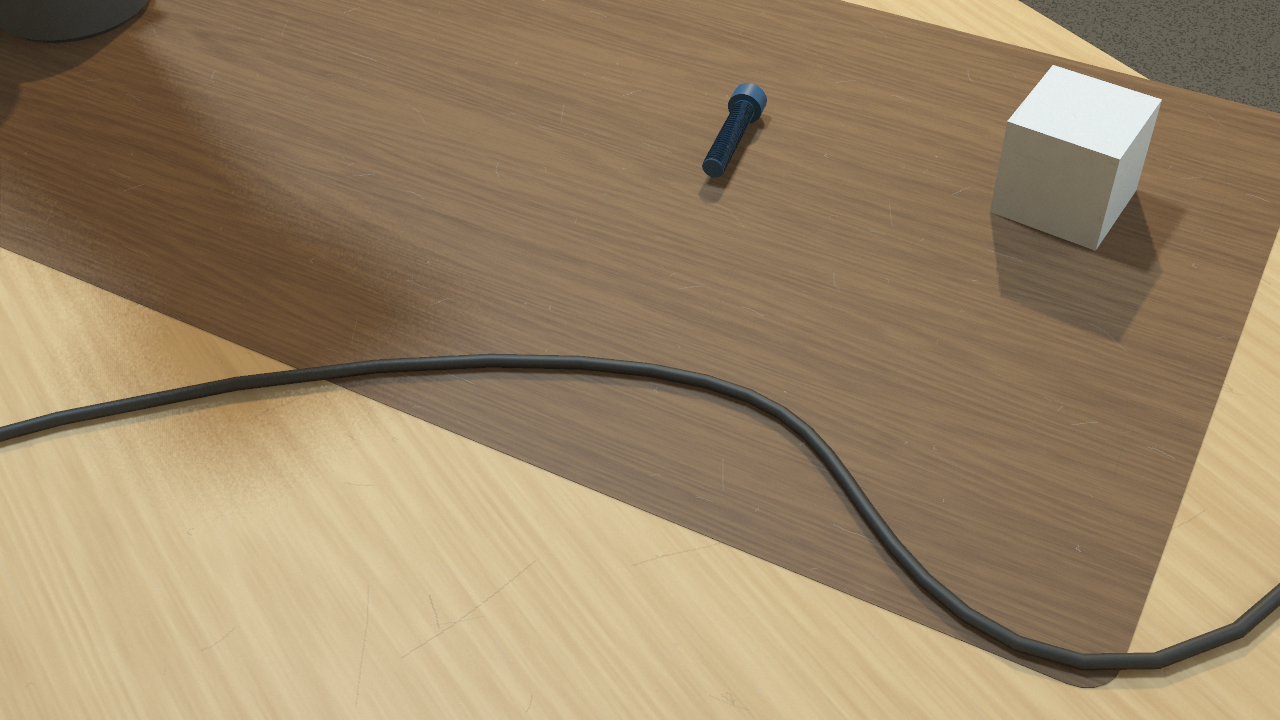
The camera's distance to the surface at (91, 407) comes out to 0.528 metres.
Measured from the camera, the closer of the block at (1073, 156) and the surface at (1068, 595) is the surface at (1068, 595).
Seen from the camera, the bolt at (734, 127) lies at a depth of 0.629 metres.
The straight-line distance between the bolt at (734, 127) and the block at (1073, 156) is 0.144 metres.
